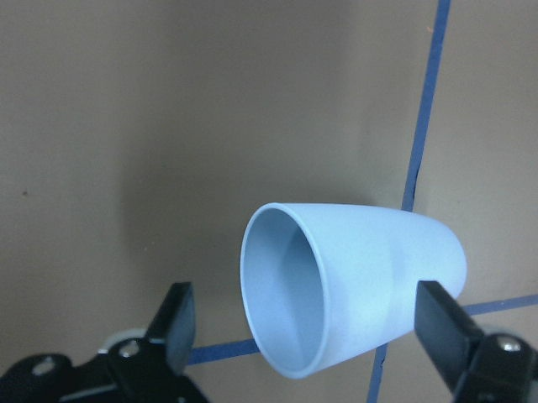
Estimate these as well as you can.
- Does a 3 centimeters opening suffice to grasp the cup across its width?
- No.
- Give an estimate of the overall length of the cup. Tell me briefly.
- The longest side of the cup is approximately 11.9 centimeters.
